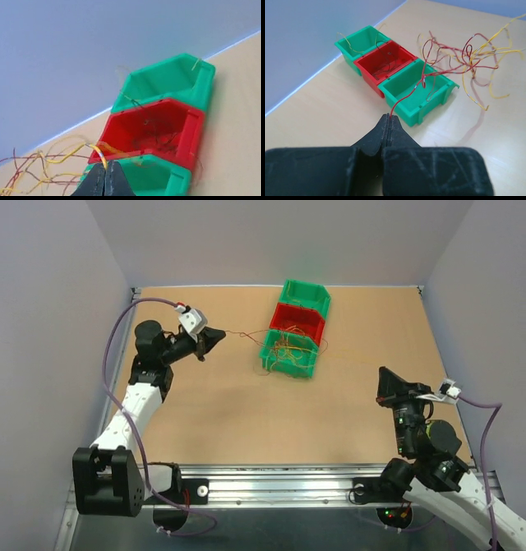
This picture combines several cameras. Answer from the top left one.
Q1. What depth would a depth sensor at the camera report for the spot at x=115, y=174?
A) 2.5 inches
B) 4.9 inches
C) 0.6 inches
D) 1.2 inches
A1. B

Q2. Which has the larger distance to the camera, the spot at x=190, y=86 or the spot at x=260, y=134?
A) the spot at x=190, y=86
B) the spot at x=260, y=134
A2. A

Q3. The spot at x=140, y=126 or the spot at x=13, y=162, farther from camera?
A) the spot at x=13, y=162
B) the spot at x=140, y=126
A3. A

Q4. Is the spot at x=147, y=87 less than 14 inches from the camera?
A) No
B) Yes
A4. A

